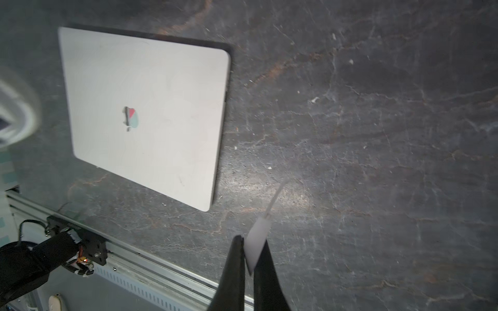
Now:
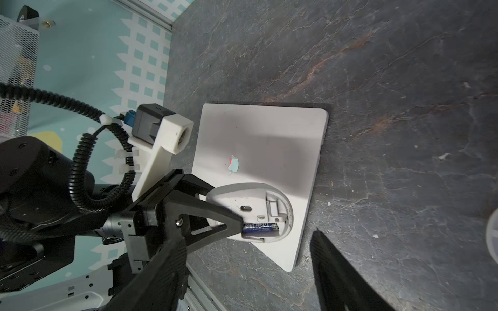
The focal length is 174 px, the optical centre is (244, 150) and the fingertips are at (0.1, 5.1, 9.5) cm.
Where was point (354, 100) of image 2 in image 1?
[253, 43]
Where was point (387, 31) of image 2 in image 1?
out of view
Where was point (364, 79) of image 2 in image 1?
[262, 18]
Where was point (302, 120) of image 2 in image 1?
[204, 63]
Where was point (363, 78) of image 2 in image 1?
[261, 16]
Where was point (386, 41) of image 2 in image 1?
out of view
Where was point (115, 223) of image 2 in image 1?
out of view
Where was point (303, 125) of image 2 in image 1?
[206, 69]
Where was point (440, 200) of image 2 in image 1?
[309, 134]
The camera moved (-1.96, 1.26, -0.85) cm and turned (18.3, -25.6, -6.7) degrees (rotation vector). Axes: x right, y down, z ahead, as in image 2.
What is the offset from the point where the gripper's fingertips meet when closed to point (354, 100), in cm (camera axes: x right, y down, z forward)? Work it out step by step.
Same point in image 1: (253, 43)
Lens distortion: small
Without the rotation = (253, 43) rotated by (-18.3, 25.6, 6.7) degrees = (342, 107)
Disparity in x = 342 − 354 = -12 px
Pixels from centre = 342 − 244 = 98 px
Depth = (focal length × move right − pixels from centre × move ahead) / disparity = (174 × (-1.96) − 98 × (-0.85)) / (-12) = (-341.04 − (-83.3)) / (-12) = -257.74 / (-12) = 21.5 cm
Right of the camera ≈ 13.5 cm
Down from the camera ≈ -5.7 cm
Offset = (right, down, depth) − fingertips = (13.5, -5.7, 21.5) − (0.1, 5.1, 9.5) = (13.4, -10.8, 12.0) cm
Would closing now pinch that exact spot? no
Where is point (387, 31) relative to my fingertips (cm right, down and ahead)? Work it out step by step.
Same point in image 1: out of view, so can't triangulate
Depth by eye ≈ 19.5 cm
Right of the camera ≈ 16.1 cm
Down from the camera ≈ -12.5 cm
Offset = (right, down, depth) − fingertips = (16.1, -12.5, 19.5) − (0.1, 5.1, 9.5) = (16.0, -17.6, 10.0) cm
Would closing now pinch that exact spot? no
